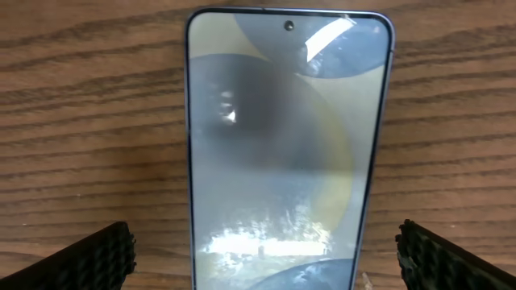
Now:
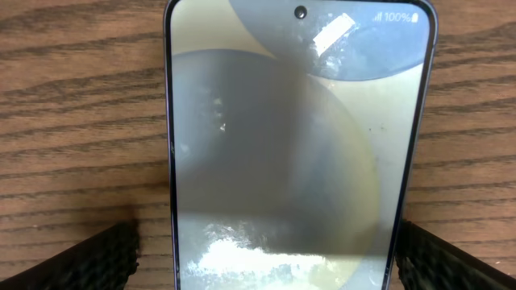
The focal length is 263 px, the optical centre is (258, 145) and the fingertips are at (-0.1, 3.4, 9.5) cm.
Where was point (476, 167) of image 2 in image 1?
[433, 147]
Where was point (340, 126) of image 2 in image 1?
[321, 114]
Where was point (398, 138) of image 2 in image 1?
[366, 123]
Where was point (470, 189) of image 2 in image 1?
[428, 166]
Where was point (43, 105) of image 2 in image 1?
[87, 97]
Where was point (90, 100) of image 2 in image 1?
[124, 93]
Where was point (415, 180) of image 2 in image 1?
[384, 159]
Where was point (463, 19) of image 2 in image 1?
[419, 29]
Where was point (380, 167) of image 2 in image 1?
[352, 146]
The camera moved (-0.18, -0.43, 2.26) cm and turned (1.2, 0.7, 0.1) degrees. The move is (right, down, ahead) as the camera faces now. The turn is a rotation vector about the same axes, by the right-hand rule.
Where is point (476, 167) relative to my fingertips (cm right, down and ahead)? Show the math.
Match in image 1: (433, 147)
Lens distortion: small
Without the rotation = (433, 147) rotated by (-1.2, -0.7, -0.1) degrees = (428, 152)
Disparity in x = 428 - 476 = -48 px
Pixels from centre = 428 - 258 = 170 px
Depth = (focal length * move right - pixels from centre * move ahead) / disparity = (263 * (-0.18) - 170 * 2.26) / (-48) = (-47.34 - 384.2) / (-48) = -431.54 / (-48) = 9.0 cm
Right of the camera ~ 7.6 cm
Down from the camera ~ 0.8 cm
From the fingertips = (right, down, depth) - fingertips = (7.6, 0.8, 9.0) - (-0.1, 3.4, 9.5) = (7.7, -2.6, -0.5) cm
Would closing now pinch that exact spot? no
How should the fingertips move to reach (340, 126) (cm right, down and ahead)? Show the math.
Match in image 1: (321, 114)
Lens distortion: small
Without the rotation = (321, 114) rotated by (-1.2, -0.7, -0.1) degrees = (317, 120)
Disparity in x = 317 - 340 = -23 px
Pixels from centre = 317 - 258 = 59 px
Depth = (focal length * move right - pixels from centre * move ahead) / disparity = (263 * (-0.18) - 59 * 2.26) / (-23) = (-47.34 - 133.34) / (-23) = -180.68 / (-23) = 7.9 cm
Right of the camera = (x - centre x) * depth / focal length = (340 - 258) * 7.9 / 263 = 2.5 cm
Down from the camera = (y - centre y) * depth / focal length = (126 - 145) * 7.9 / 263 = -0.6 cm
From the fingertips = (right, down, depth) - fingertips = (2.5, -0.6, 7.9) - (-0.1, 3.4, 9.5) = (2.6, -4.0, -1.6) cm
Would closing now pinch that exact spot? no
